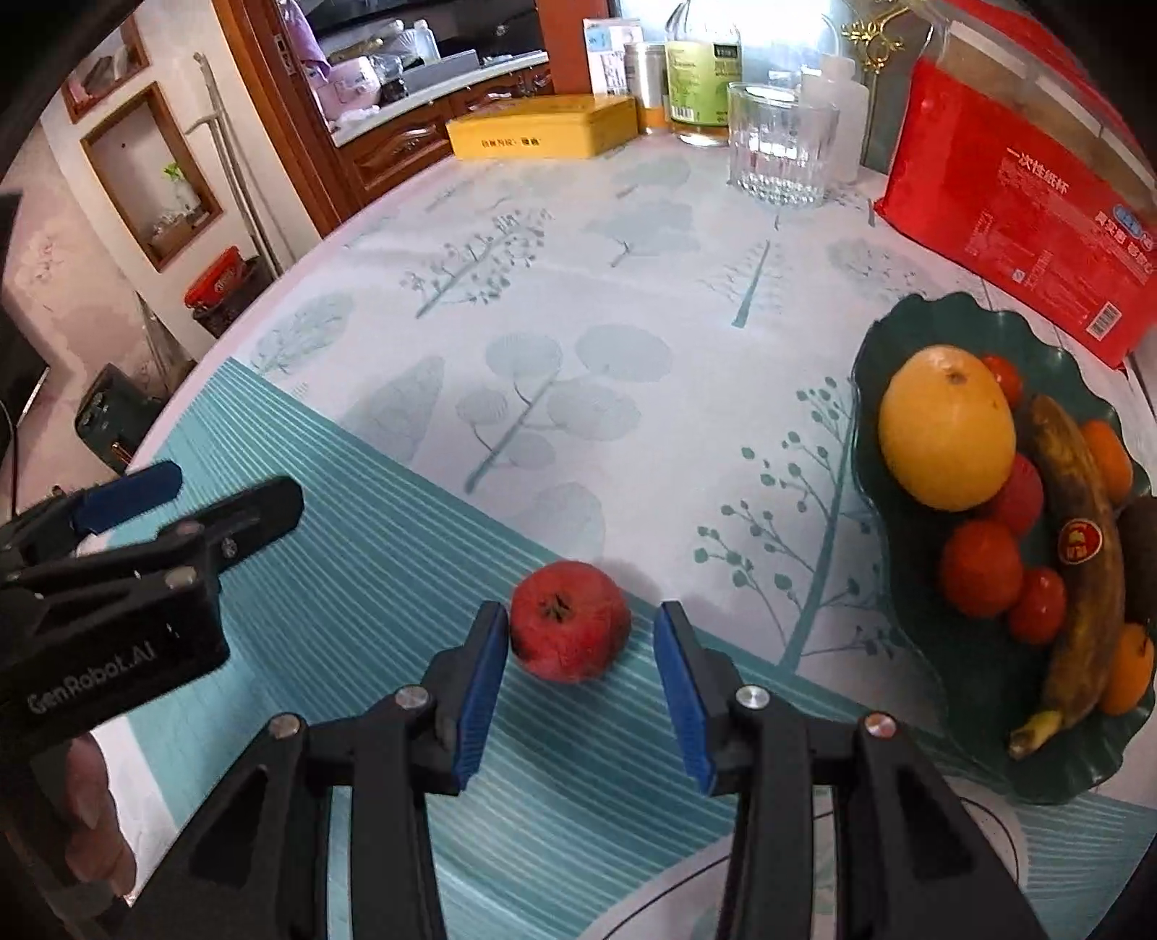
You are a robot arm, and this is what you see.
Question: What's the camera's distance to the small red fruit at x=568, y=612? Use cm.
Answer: 11.0 centimeters

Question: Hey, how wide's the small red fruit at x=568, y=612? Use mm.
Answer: 32 millimeters

